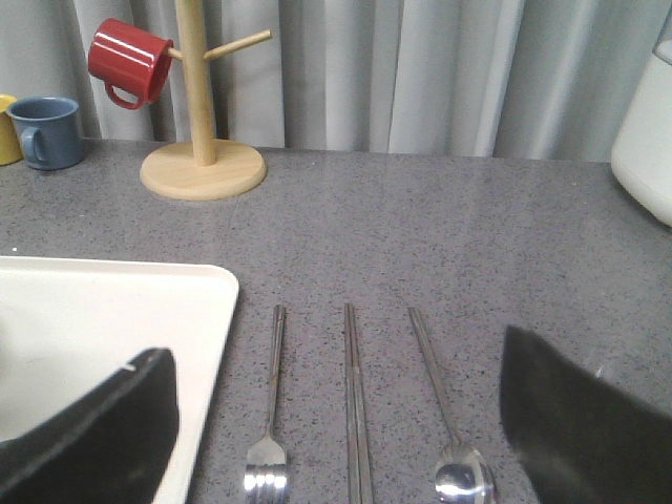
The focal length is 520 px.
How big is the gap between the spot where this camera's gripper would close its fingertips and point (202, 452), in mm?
251

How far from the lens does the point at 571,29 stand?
64.0 centimetres

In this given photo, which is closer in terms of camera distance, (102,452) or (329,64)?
(102,452)

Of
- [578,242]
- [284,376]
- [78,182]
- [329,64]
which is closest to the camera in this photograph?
[284,376]

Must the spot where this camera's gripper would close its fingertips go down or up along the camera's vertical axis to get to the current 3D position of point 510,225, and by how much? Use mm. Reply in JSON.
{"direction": "up", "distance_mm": 48}

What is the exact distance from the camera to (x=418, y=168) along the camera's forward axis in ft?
2.245

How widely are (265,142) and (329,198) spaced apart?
168mm

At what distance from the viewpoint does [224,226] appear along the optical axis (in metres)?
0.547

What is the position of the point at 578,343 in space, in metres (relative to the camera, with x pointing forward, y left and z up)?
(0.425, -0.200, -0.085)

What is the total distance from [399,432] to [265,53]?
488 mm

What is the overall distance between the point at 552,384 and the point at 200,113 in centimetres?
57.6

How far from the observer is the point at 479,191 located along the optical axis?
2.093ft

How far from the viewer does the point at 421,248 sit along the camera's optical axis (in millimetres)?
528

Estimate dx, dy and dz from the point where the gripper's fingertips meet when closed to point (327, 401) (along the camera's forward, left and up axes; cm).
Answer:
(24.8, 0.7, -8.2)

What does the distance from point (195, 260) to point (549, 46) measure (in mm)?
517

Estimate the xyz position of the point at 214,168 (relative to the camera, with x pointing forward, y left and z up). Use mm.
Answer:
(632, 144, 87)

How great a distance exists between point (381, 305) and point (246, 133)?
0.369 meters

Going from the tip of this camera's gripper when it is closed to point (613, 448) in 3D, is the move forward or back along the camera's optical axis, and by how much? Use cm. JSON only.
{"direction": "back", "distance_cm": 4.2}

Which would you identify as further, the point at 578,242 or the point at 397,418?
the point at 578,242

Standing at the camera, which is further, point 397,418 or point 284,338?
point 284,338

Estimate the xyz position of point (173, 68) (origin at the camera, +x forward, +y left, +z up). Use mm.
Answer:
(658, 201, 216)

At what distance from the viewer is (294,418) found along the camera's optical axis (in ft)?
1.156

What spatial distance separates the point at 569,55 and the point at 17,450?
0.722 metres

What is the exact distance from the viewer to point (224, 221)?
555 millimetres

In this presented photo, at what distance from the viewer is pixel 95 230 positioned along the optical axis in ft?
1.731

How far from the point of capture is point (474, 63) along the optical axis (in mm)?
673

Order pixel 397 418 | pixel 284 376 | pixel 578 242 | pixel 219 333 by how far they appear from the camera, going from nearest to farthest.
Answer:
pixel 397 418, pixel 284 376, pixel 219 333, pixel 578 242
